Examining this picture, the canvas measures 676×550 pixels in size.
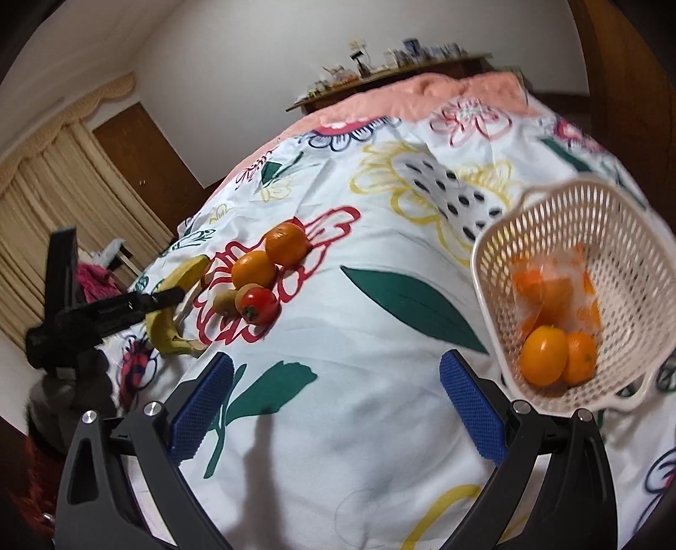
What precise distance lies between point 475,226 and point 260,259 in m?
0.23

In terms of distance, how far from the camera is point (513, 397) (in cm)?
11.8

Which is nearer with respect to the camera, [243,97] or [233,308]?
[233,308]

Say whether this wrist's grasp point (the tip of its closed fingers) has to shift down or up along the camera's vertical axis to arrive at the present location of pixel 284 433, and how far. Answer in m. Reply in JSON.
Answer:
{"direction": "down", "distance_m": 0.032}

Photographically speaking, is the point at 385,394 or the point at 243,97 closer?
the point at 385,394

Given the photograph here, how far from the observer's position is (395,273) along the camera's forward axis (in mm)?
160

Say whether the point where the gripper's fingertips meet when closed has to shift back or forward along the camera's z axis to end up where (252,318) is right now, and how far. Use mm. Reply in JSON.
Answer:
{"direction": "forward", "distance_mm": 52}

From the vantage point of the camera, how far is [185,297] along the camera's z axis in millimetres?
254

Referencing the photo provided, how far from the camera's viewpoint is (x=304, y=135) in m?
0.51

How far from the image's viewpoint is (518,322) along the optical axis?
171 mm

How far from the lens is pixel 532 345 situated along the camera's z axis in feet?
0.44

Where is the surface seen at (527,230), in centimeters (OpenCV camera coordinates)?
(16.3, -4.2, 17.6)

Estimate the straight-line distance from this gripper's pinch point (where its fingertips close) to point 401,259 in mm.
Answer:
77

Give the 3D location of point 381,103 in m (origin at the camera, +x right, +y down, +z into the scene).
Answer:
(0.145, -0.561, 0.683)

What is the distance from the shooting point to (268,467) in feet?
0.30

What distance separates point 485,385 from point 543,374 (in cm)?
10.1

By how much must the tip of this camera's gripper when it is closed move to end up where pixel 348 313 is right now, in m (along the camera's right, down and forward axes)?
(0.006, -0.018, 0.014)

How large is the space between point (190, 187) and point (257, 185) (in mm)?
3703

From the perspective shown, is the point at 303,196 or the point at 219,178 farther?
the point at 219,178

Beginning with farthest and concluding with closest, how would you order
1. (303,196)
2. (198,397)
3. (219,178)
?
1. (219,178)
2. (303,196)
3. (198,397)

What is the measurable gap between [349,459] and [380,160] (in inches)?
11.10

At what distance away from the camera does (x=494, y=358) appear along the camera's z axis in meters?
0.14

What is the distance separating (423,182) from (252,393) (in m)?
0.25

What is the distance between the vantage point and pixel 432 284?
0.16 meters

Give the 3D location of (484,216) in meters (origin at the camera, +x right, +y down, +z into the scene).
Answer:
(0.177, -0.076, 0.267)

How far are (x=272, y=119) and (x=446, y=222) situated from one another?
315.7 centimetres

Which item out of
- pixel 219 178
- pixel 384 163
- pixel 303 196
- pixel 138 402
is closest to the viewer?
pixel 138 402
